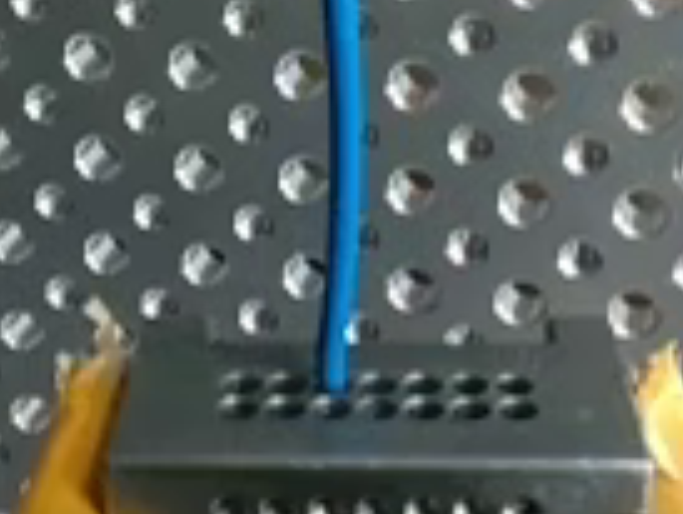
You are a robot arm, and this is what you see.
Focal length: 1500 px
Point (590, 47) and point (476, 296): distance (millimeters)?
Somewhere around 52 millimetres.
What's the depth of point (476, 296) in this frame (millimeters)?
Maybe 273 millimetres.
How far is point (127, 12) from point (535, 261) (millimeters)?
Close to 85 millimetres.
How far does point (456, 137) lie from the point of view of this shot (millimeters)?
Depth: 261 millimetres.
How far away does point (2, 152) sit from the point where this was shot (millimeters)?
Somewhere near 286 millimetres.
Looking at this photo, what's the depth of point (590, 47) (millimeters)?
Roughly 248 millimetres.
